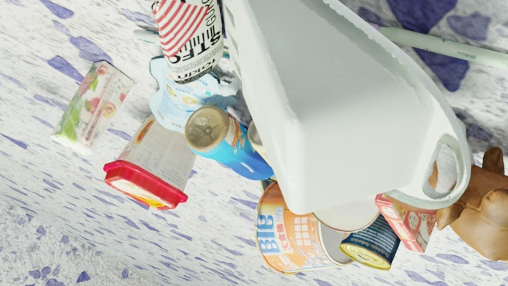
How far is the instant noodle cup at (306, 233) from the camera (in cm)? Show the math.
Edge pixels: (261, 196), (352, 262)
True size: about 16.8 cm
Apparent size = sqrt((352 - 261)^2 + (262 - 196)^2) = 112 px
Focal length: about 670 px
Depth = focal length * true size / apparent size = 670 * 16.8 / 112 = 100.5 cm
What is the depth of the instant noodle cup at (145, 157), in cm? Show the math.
Edge pixels: (119, 155), (187, 198)
True size: about 12.1 cm
Apparent size = sqrt((187 - 119)^2 + (198 - 155)^2) = 80 px
Depth = focal length * true size / apparent size = 670 * 12.1 / 80 = 101.3 cm
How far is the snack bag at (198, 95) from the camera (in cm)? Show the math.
Edge pixels: (149, 99), (237, 99)
True size: about 11.2 cm
Apparent size = 237 - 149 = 88 px
Depth = focal length * true size / apparent size = 670 * 11.2 / 88 = 85.3 cm
